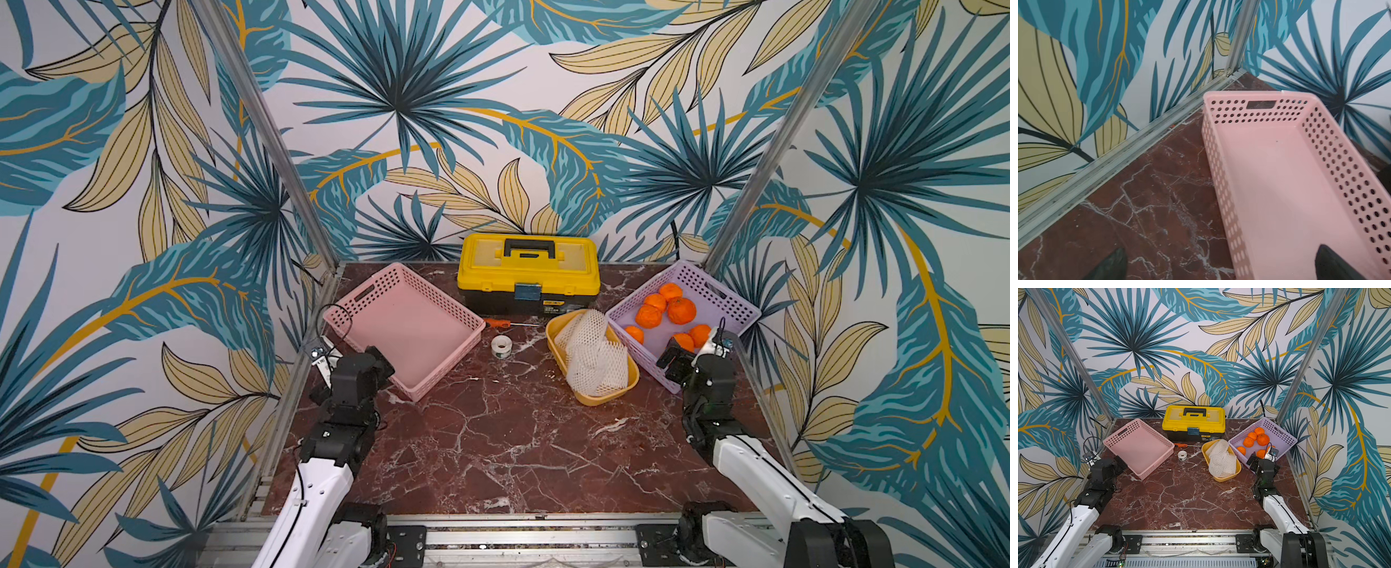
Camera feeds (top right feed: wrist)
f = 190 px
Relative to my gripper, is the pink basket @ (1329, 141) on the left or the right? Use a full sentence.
To line up with the pink basket @ (1329, 141), the gripper must shift right.
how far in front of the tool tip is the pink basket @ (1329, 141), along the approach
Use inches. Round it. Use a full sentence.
Projected onto the approach axis, the distance from the fingertips to the pink basket @ (1329, 141) comes to 11in.
